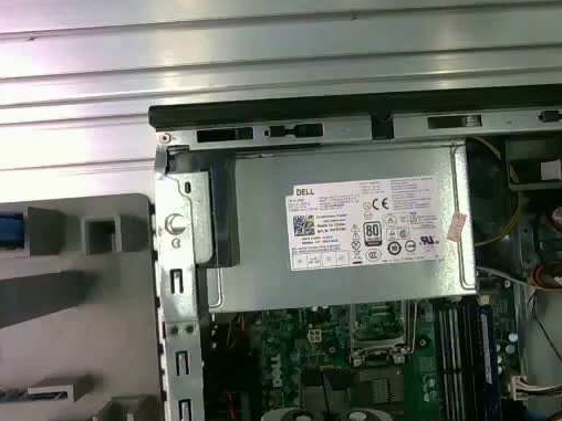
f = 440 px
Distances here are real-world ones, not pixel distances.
distance from the spot at x=451, y=327 to the spot at x=418, y=353 is roughly 1.3 inches
The distance from the spot at x=403, y=380 to the spot at x=63, y=111 is 14.4 inches.
The spot at x=418, y=353 lies at roughly 13.9 inches from the camera.
